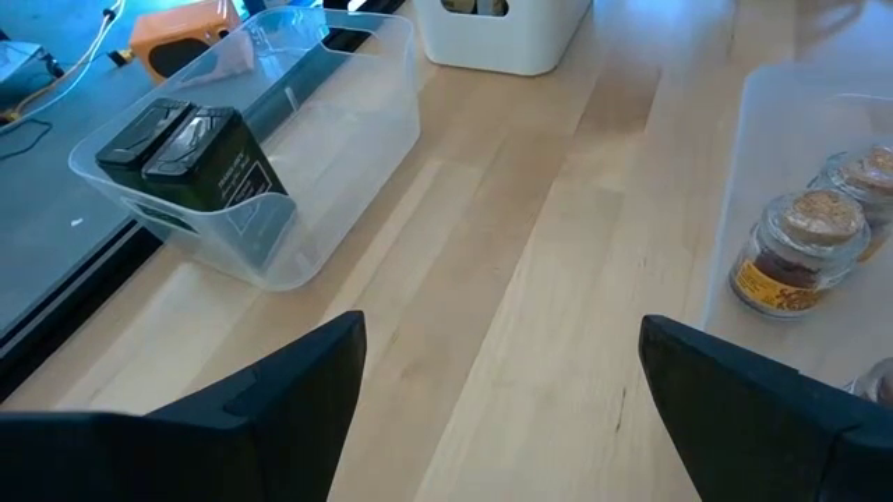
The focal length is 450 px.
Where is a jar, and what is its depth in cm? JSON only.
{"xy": [811, 234], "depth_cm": 18.7}
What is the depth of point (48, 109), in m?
2.15
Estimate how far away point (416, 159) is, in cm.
34.0
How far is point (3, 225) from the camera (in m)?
1.67
